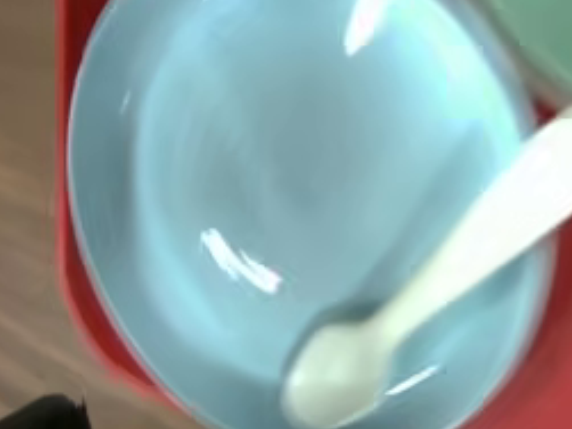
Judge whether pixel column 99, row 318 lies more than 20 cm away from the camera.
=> yes
